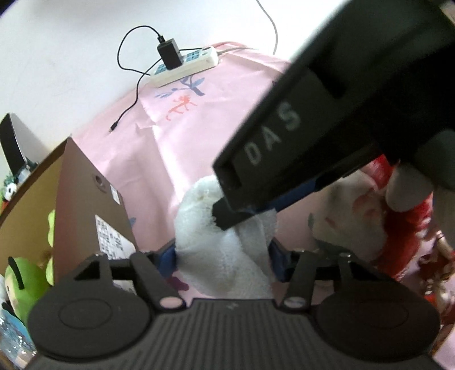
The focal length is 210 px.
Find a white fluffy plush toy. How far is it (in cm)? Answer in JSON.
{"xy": [216, 256], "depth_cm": 11.4}
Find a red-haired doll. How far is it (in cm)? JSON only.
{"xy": [355, 216], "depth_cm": 11.8}
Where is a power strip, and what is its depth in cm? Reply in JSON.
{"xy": [184, 65], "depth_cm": 40.6}
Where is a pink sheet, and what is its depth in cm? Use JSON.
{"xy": [176, 148], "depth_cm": 27.0}
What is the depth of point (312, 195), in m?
0.183
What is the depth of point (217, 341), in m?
0.044
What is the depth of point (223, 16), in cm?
46.7
